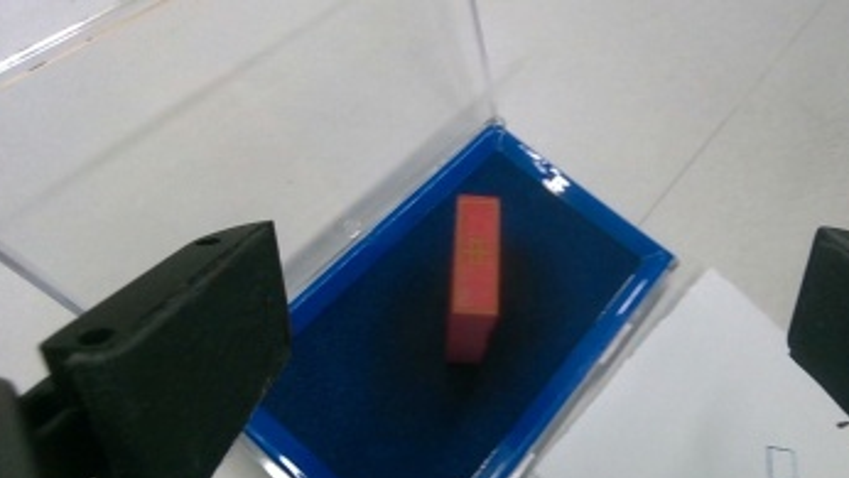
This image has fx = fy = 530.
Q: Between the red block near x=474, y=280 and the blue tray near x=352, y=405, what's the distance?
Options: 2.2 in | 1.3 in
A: 2.2 in
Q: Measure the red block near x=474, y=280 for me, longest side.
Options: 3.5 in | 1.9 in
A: 1.9 in
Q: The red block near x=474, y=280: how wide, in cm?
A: 1.2 cm
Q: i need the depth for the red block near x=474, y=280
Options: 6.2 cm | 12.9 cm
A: 12.9 cm
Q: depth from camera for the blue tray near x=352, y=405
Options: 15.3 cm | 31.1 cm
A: 15.3 cm
